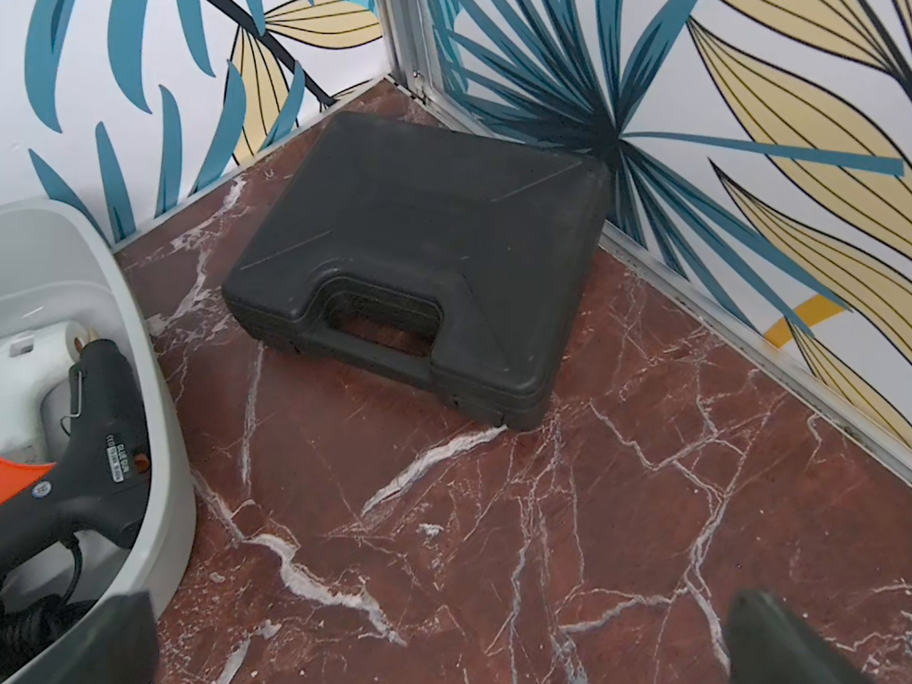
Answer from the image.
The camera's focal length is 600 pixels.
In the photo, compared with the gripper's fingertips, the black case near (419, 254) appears higher.
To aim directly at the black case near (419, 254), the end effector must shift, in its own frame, down.
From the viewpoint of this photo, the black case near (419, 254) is 0.40 m away.
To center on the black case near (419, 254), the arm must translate left.
